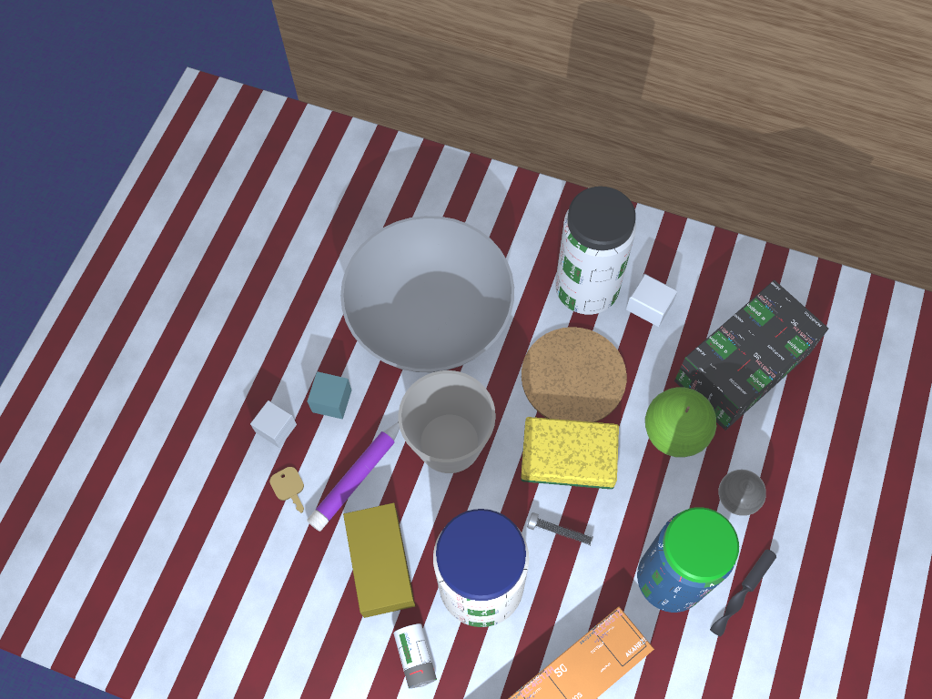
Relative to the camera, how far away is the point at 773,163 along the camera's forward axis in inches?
50.89

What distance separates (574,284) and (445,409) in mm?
175

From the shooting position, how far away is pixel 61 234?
2.038m

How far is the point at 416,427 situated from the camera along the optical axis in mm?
975

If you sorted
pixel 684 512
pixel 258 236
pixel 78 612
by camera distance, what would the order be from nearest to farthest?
pixel 684 512 < pixel 78 612 < pixel 258 236

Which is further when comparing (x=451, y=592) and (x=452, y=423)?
(x=452, y=423)

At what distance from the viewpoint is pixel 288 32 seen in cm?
141.3

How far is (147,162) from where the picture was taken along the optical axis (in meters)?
1.130

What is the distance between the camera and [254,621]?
932 mm

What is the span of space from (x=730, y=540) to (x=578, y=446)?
20.0cm

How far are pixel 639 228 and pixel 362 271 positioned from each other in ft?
0.979

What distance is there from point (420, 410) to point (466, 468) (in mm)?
72

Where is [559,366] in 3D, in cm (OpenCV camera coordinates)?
(9.3, 1.7, 102.2)

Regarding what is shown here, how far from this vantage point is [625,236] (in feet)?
3.003

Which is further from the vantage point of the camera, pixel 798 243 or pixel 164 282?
pixel 798 243

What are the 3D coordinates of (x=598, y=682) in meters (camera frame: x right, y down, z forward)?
(0.113, 0.284, 0.871)

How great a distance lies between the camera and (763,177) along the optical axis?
4.350ft
